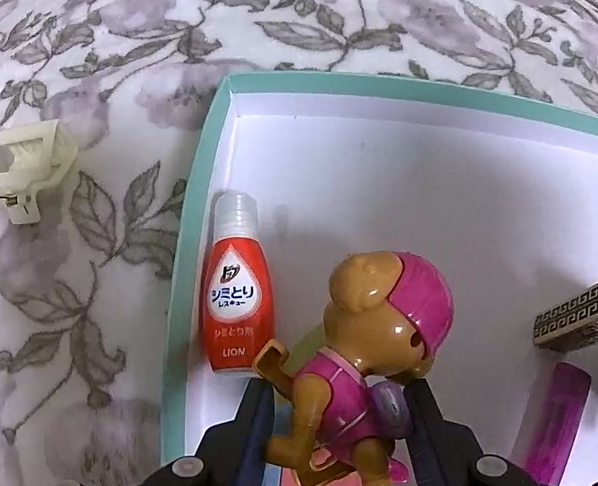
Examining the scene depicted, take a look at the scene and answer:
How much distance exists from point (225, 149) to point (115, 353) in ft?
0.36

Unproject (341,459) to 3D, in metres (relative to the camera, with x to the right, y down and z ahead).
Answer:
(0.011, 0.060, 0.101)

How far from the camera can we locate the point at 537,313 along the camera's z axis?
0.17m

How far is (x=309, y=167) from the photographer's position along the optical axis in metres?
0.20

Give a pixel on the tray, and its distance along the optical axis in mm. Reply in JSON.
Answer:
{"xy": [193, 201], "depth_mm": 161}

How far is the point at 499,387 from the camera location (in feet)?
0.50

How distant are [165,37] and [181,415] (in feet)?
0.77

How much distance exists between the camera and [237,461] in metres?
0.08

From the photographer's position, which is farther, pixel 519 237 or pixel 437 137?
pixel 437 137

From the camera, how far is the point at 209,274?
15.8cm

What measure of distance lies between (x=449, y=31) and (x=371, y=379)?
23.5 centimetres

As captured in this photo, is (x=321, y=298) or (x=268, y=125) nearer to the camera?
(x=321, y=298)

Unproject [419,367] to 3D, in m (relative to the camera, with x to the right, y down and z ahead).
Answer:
(0.034, 0.035, 0.108)

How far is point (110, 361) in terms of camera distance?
0.16 m

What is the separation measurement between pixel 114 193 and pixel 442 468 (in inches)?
7.48

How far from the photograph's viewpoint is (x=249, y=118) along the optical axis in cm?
20.8

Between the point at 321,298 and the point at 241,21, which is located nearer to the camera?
the point at 321,298

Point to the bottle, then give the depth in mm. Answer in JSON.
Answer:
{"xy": [236, 287], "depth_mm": 151}

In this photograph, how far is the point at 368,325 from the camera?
0.10 metres
